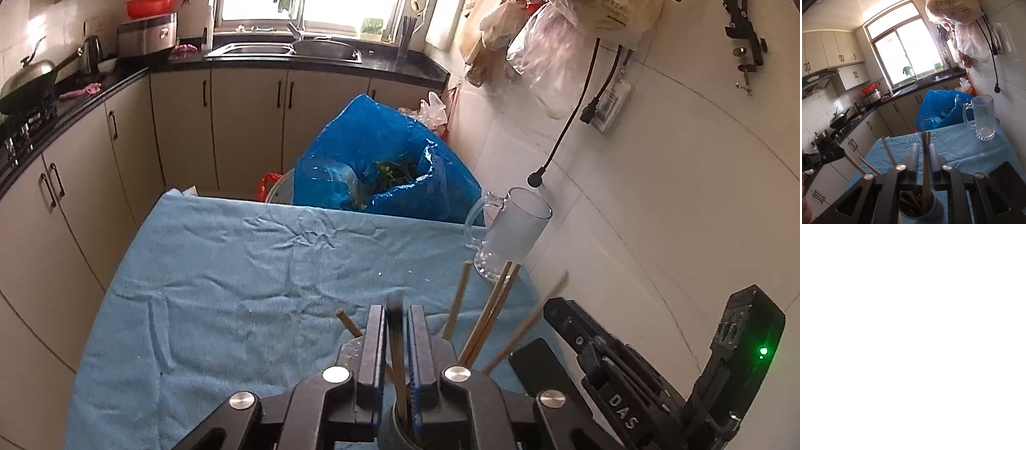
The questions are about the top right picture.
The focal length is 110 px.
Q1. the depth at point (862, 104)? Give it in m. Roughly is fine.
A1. 2.0 metres

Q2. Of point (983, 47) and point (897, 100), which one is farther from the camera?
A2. point (897, 100)

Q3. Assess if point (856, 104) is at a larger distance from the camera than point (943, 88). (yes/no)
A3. yes

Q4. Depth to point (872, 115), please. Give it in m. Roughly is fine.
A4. 1.5 metres

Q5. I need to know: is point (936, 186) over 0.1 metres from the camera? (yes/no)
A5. no

